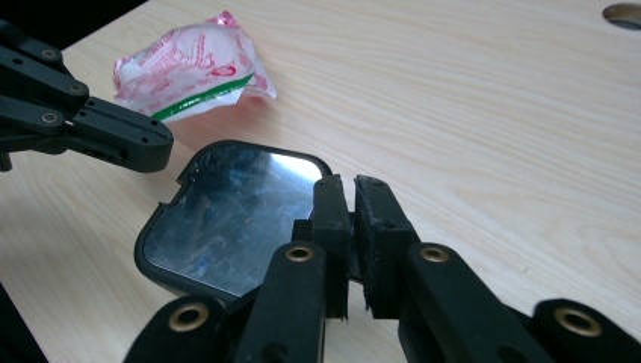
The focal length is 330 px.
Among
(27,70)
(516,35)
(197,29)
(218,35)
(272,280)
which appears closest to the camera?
(272,280)

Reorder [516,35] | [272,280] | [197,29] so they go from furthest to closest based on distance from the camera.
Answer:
1. [516,35]
2. [197,29]
3. [272,280]

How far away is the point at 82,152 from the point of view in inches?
5.96

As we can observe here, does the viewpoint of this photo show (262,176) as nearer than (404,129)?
Yes

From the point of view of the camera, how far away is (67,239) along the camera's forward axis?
0.251 metres

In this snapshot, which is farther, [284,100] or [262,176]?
[284,100]

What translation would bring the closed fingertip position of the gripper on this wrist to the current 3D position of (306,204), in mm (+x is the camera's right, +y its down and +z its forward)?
(-14, 3, 21)

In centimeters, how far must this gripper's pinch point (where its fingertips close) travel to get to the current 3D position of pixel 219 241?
6.0

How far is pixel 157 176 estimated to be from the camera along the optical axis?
277 millimetres

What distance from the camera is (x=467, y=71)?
0.983ft

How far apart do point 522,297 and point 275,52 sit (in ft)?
1.032

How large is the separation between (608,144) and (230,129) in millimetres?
297

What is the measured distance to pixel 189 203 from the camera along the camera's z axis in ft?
0.490

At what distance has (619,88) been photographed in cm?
26.6

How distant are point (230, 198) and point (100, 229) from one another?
168 millimetres

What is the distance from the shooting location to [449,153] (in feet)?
0.818

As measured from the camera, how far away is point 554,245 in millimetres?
200

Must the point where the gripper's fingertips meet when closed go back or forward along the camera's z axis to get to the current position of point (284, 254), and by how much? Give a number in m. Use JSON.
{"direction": "back", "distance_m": 0.042}

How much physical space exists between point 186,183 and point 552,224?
219mm

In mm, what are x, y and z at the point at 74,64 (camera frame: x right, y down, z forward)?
(-302, -144, 401)

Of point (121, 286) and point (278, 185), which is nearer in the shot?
point (278, 185)

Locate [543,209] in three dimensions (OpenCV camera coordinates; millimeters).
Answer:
(147, 19, 214)

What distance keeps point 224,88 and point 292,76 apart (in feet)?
0.378

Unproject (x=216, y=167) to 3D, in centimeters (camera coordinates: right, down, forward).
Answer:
(-5.0, -0.7, 15.9)

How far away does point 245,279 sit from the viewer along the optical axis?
122 millimetres

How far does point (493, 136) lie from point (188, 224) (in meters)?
0.228

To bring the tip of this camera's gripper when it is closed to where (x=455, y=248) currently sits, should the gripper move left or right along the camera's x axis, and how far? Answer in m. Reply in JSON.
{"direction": "right", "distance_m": 0.077}
